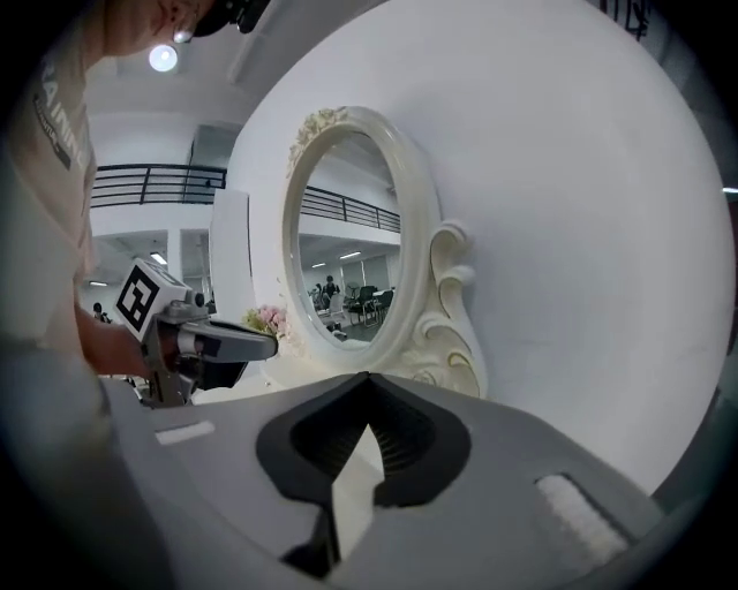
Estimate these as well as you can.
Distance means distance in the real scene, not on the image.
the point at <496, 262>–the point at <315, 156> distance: 532 mm
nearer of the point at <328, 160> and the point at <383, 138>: The point at <383, 138>
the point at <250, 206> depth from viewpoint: 1017 mm
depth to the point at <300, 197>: 516 mm
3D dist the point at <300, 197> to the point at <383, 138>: 377 mm
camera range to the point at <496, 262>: 204 mm
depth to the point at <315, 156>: 423 mm
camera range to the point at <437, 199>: 233 mm
